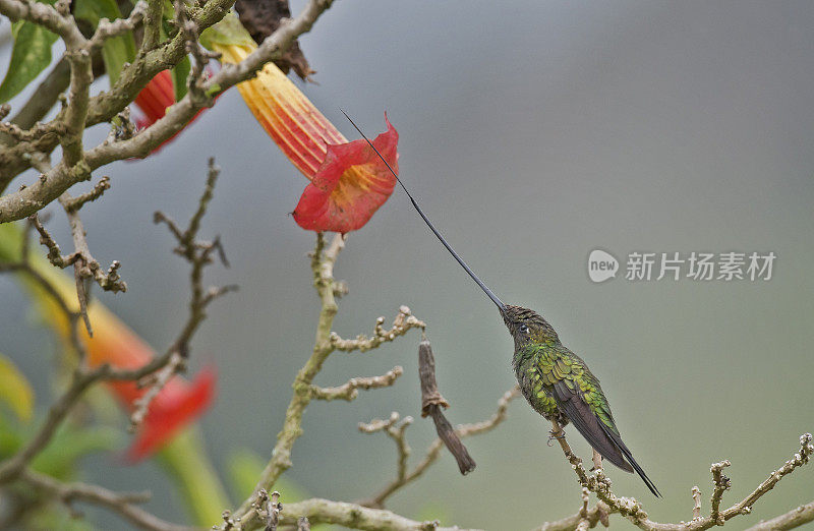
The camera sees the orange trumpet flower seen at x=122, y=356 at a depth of thirty-two inches.
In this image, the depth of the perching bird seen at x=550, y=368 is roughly seventeen inches.
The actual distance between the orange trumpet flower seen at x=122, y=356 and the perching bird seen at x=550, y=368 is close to seventeen inches.
